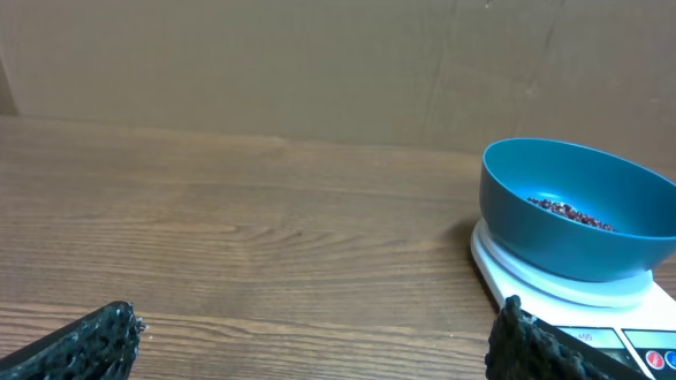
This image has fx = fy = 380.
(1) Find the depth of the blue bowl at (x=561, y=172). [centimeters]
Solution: 39.4 cm.
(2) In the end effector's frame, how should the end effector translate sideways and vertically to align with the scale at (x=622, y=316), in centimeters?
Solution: Right: 24.2 cm / down: 14.7 cm.
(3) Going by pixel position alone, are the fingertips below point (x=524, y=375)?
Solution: No.
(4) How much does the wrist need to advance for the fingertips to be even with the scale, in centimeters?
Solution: 15.2 cm.
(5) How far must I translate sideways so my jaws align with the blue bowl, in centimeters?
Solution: Right: 25.7 cm.
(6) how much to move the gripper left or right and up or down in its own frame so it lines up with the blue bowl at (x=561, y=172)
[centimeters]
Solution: Right: 25.7 cm / down: 8.3 cm.
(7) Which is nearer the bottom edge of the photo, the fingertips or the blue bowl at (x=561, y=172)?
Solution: The fingertips.
